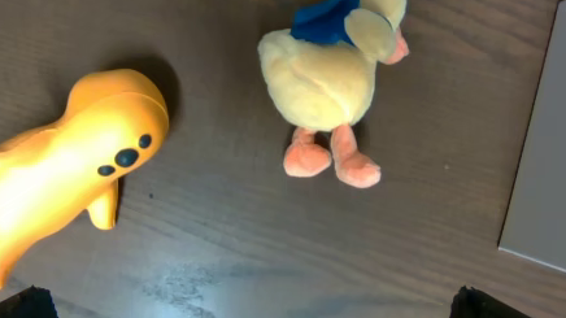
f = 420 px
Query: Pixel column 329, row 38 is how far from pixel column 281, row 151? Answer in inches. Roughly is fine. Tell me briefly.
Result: Around 4 inches.
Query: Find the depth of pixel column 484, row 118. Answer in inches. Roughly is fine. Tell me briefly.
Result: 13 inches.
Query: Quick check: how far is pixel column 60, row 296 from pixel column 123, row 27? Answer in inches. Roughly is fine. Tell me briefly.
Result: Just about 8 inches.
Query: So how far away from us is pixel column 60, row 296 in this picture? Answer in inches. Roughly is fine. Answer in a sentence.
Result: I'd say 11 inches.
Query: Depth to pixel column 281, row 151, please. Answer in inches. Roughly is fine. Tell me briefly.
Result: Close to 12 inches.
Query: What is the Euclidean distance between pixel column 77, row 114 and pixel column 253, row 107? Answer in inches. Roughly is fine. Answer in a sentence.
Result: It's about 5 inches.
